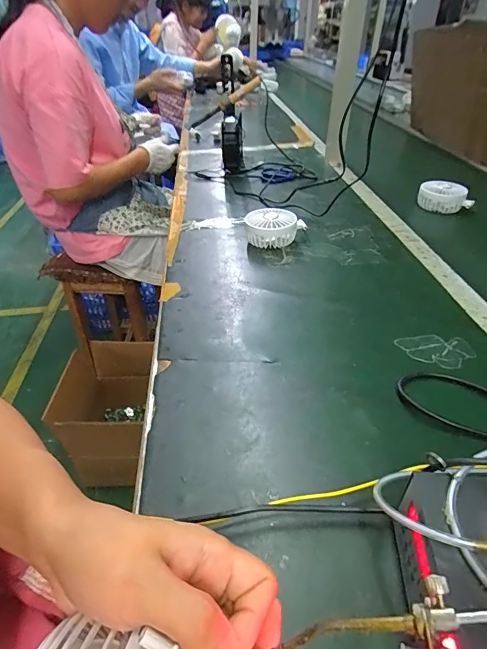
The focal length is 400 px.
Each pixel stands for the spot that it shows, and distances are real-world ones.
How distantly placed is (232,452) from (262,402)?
0.068m

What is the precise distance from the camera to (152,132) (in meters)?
1.004

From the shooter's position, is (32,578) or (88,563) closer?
(88,563)

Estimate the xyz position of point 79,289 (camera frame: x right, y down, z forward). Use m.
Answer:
(-0.421, -0.089, 1.013)

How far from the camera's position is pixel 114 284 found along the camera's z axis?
100.5cm

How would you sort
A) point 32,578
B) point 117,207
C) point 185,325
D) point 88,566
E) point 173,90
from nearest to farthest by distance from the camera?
point 88,566 < point 32,578 < point 185,325 < point 117,207 < point 173,90

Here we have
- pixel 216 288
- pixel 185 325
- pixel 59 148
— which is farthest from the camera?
pixel 59 148

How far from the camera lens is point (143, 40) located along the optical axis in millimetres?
1644

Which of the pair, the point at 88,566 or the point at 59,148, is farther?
the point at 59,148

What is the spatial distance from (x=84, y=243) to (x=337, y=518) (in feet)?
2.763

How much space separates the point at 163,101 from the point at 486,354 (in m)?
2.404

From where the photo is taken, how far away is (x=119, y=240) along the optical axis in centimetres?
94.2

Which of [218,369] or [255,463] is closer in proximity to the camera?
[255,463]

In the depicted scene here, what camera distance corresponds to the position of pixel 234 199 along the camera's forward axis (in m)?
0.844

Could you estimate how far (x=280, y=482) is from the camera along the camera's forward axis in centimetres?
34.1

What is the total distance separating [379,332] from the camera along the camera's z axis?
19.17 inches

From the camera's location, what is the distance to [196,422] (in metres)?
0.390

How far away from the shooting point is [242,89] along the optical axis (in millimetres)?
2075

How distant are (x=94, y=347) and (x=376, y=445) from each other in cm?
94.3

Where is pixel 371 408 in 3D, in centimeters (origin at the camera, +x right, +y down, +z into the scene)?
(12.9, 8.5, 40.0)

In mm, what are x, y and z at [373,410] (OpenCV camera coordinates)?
(131, 86, 397)

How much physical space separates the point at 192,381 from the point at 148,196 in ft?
2.659

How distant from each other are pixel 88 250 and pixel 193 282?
469 millimetres
